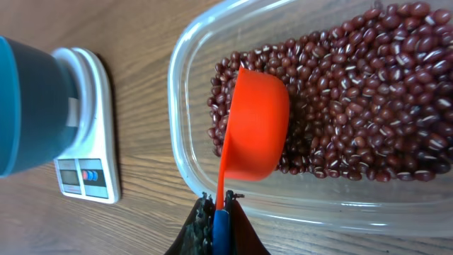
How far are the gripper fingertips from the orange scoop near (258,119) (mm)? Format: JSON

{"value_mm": 46}

